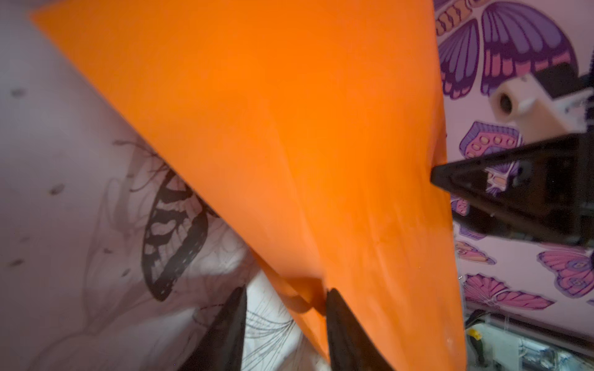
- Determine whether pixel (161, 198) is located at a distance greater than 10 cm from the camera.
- no
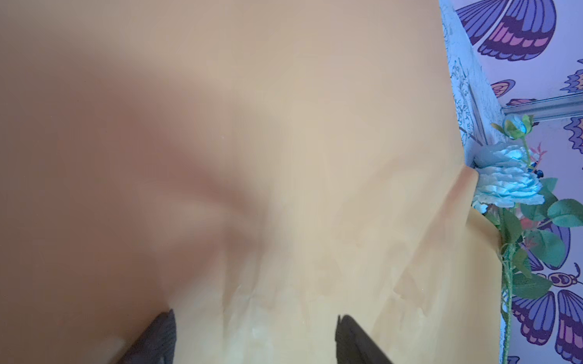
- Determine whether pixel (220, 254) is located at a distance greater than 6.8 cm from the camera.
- yes
